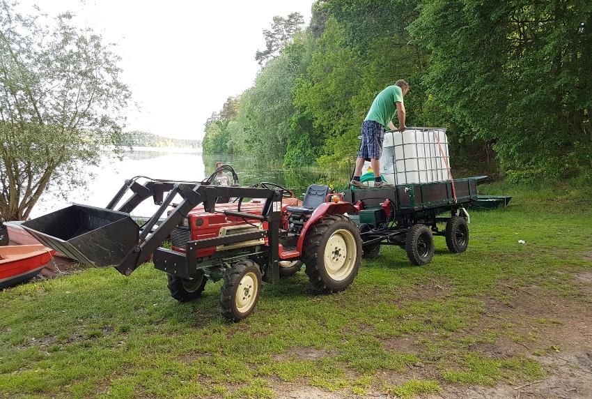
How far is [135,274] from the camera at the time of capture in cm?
717

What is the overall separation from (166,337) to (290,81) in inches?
1642

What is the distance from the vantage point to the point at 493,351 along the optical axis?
3.99 metres

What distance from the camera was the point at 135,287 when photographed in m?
6.39

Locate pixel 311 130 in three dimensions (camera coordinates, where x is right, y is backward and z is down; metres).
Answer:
(1.59, -44.66, -7.04)

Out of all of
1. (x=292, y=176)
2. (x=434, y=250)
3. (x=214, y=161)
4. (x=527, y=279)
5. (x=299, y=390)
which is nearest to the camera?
(x=299, y=390)

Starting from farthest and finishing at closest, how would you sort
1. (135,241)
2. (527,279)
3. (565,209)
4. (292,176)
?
1. (292,176)
2. (565,209)
3. (527,279)
4. (135,241)

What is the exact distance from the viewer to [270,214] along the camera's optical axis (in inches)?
203

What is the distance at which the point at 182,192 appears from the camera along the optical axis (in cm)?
433

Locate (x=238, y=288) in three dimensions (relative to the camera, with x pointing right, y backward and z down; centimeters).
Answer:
(-61, -469, 95)

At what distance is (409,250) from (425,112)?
49.3 ft

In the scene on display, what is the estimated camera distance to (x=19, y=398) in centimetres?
323

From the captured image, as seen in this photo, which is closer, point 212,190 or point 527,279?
point 212,190

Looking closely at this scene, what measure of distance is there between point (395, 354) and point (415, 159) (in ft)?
13.8

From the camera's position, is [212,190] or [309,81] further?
[309,81]

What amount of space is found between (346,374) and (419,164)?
470 cm

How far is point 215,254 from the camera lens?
16.1ft

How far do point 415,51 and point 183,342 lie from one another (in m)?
21.3

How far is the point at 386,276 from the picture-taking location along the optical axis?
663 centimetres

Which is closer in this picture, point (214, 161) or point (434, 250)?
point (434, 250)

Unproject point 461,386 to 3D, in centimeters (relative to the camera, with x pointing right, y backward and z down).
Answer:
(127, -337, 143)

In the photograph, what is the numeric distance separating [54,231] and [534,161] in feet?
47.4

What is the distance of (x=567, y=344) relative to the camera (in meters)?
4.12
